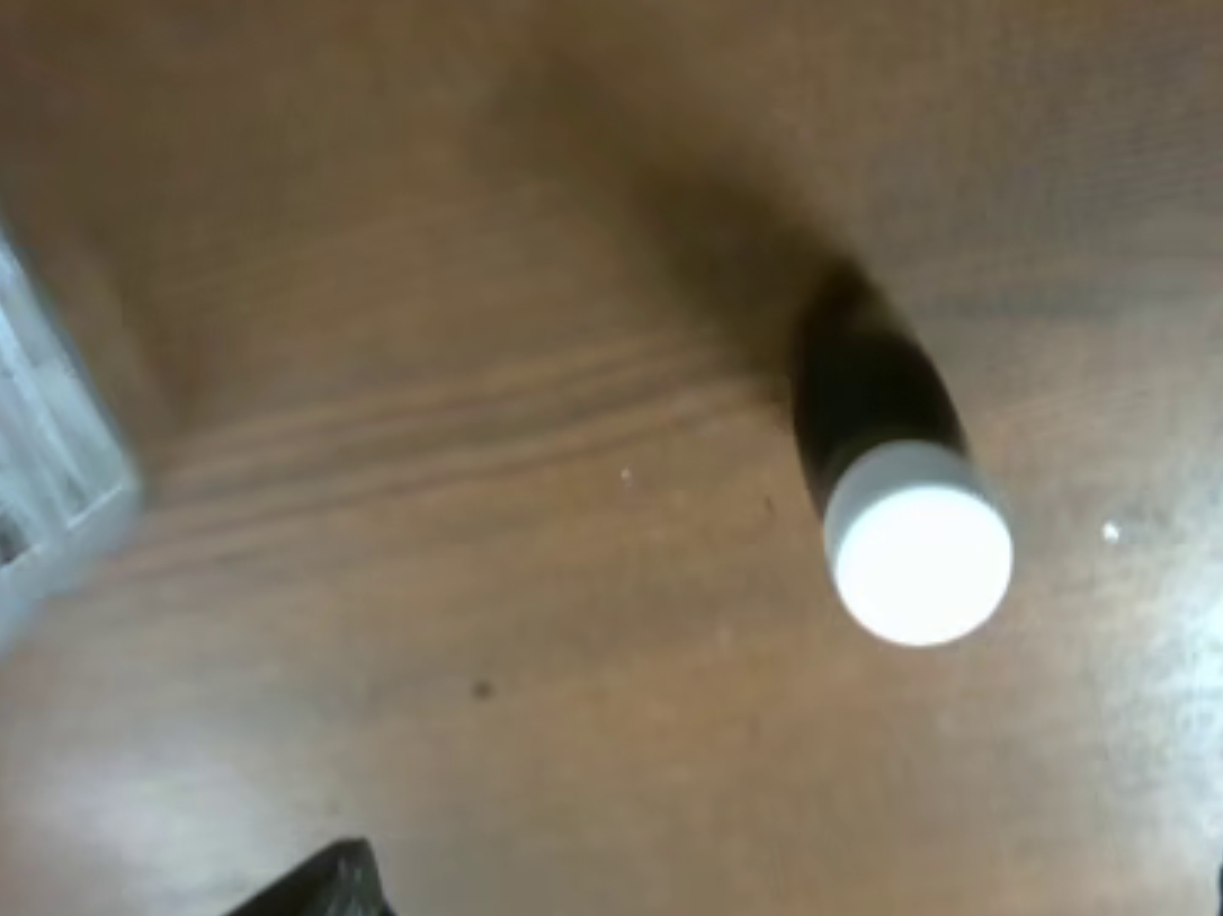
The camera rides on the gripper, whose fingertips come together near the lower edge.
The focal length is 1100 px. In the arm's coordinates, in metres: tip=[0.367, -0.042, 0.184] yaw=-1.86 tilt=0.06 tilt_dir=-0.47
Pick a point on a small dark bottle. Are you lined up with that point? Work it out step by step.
Small dark bottle: pixel (896, 501)
Going straight down, the gripper lands at: (756, 357)
Offset right in the picture ≈ 0.022 m
Offset up in the picture ≈ 0.003 m
Picture right, in the arm's axes = (cos(yaw), sin(yaw)) = (cos(-1.86), sin(-1.86)) = (-0.285, -0.958)
Picture up, in the arm's axes = (-sin(yaw), cos(yaw)) = (0.958, -0.285)
Move = offset right × picture right + offset up × picture up = 0.022 × (-0.285, -0.958) + 0.003 × (0.958, -0.285) = (-0.003, -0.022) m
Goal = tip + move = (0.367, -0.042) + (-0.003, -0.022) = (0.364, -0.064) m
Distance to move = √((-0.003)² + (-0.022)²) = 0.022 m
Lined up (within 0.02 m)? 0.022 ≥ 0.02, so no
